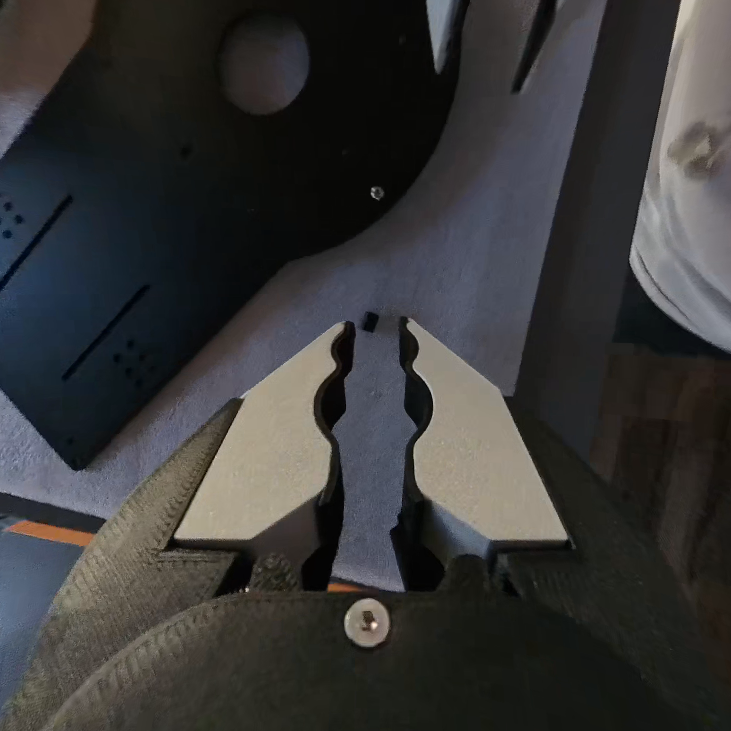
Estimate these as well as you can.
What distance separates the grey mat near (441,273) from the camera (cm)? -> ~16.2 cm
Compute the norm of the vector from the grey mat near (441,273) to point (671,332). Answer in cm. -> ~35.2 cm
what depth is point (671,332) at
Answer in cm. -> ~37.7 cm
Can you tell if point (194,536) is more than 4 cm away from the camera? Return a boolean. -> True
